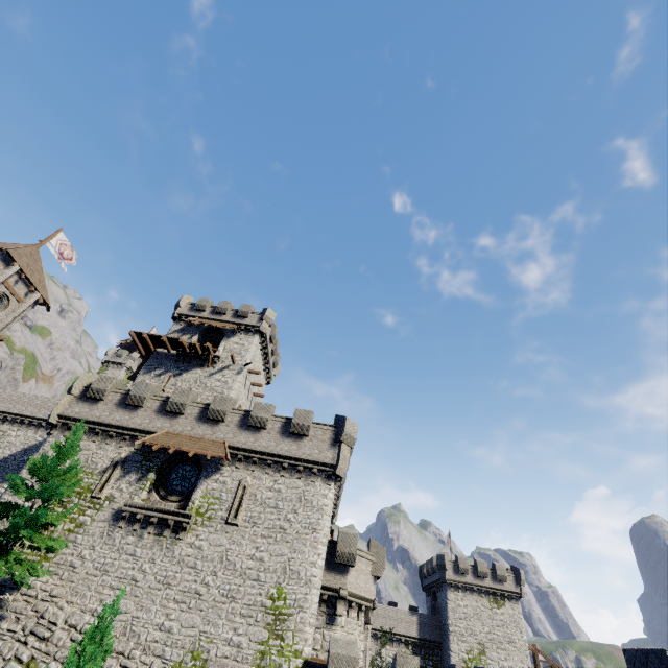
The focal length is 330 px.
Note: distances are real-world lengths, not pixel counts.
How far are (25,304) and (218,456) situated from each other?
27330 mm

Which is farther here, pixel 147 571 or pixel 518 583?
pixel 518 583

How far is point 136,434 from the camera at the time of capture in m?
22.7

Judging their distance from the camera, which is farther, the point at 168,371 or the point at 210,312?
the point at 210,312

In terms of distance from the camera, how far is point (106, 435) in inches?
899

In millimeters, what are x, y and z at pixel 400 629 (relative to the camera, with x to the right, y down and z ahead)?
(8576, 38289, 43219)

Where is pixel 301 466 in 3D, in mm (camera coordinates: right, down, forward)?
(-2164, 8691, 21984)

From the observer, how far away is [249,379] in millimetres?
36344

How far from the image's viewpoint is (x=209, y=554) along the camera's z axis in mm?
18594

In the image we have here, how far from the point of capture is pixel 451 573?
45219 mm

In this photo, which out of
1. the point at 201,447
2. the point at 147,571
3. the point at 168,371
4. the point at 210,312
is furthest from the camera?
the point at 210,312

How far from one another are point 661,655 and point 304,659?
15.1 m

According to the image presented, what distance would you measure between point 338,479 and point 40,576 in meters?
15.8

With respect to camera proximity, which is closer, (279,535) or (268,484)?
(279,535)

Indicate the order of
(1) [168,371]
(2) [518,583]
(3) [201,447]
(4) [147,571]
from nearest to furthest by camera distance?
(4) [147,571]
(3) [201,447]
(1) [168,371]
(2) [518,583]

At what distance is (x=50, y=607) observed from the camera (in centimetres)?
1638

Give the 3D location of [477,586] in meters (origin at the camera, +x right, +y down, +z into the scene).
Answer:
(19.13, 33.61, 44.53)

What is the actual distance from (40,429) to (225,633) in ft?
109

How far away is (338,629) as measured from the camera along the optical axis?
20469mm

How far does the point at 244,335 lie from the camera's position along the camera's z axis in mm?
37031

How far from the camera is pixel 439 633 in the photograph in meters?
43.2

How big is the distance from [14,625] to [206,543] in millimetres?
8667

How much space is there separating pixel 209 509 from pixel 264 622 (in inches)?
257
